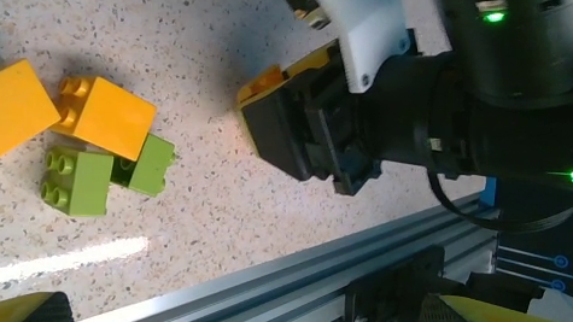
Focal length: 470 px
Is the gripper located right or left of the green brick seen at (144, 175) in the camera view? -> right
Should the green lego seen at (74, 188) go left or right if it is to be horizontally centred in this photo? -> right
